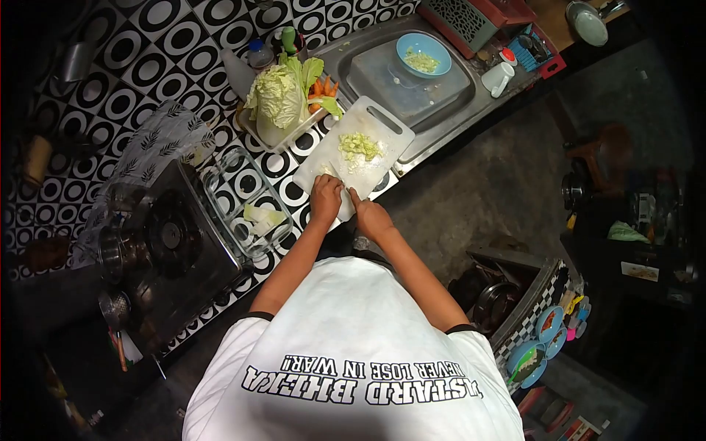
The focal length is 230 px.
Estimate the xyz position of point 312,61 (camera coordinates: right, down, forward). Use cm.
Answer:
(-10.4, -39.7, 45.3)

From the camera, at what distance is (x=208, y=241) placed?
18.94 inches

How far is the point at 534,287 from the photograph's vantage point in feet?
2.42

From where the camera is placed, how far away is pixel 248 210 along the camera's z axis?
0.59 meters

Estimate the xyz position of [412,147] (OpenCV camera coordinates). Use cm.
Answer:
(16.9, -21.4, 61.8)

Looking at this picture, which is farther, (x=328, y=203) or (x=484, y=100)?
(x=484, y=100)

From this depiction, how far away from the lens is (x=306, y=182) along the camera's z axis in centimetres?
60.3

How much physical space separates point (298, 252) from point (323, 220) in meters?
0.10

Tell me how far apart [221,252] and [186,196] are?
0.574 ft

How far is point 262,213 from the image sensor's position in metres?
0.59

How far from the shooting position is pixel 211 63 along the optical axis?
37.2cm

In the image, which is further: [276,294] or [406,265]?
[406,265]

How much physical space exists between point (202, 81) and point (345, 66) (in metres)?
0.46

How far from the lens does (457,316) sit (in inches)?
13.65

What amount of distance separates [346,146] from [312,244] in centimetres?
28.2

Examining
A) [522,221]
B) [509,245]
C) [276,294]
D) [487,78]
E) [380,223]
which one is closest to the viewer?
[276,294]

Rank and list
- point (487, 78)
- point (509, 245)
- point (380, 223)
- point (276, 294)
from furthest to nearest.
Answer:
point (509, 245) → point (487, 78) → point (380, 223) → point (276, 294)

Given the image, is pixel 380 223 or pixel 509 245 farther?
pixel 509 245

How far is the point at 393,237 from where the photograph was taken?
468mm

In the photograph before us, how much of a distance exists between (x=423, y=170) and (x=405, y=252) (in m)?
1.15

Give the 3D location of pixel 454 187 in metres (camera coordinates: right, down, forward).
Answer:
(0.712, -0.245, 1.488)

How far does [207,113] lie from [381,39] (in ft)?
2.06

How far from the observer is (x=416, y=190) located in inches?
57.07
